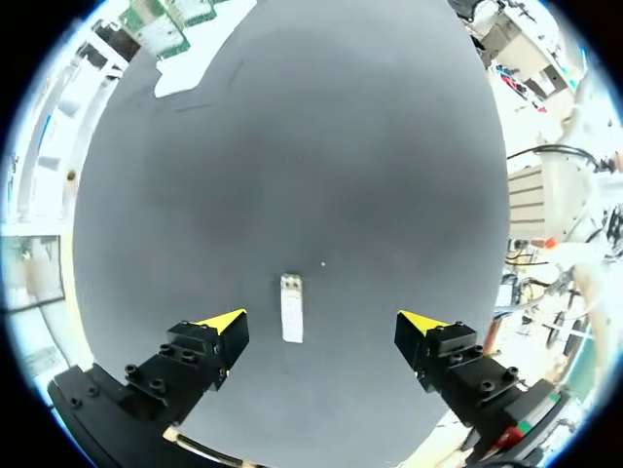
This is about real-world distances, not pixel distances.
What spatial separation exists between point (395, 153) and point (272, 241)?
123 mm

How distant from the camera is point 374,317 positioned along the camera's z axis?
0.152m

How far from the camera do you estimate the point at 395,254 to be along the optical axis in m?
0.152

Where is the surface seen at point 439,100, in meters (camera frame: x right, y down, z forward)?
(0.125, -0.145, 0.153)

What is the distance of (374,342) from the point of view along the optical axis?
15.1 centimetres

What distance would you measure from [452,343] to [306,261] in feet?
0.373

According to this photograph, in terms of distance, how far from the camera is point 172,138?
0.155m

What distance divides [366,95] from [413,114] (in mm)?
47

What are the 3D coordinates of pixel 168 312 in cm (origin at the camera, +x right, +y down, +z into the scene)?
(-15.2, 7.4, 15.3)

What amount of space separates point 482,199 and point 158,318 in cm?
35.2

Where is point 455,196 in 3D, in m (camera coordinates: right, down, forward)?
(0.119, -0.037, 0.152)

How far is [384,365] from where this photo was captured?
5.92 inches

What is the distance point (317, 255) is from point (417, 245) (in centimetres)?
8.0

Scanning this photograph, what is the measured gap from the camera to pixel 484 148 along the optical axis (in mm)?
153

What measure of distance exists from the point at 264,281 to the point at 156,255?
12.0cm

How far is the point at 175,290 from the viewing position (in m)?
0.154

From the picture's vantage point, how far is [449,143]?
0.153m

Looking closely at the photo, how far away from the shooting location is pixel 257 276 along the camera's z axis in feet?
0.502
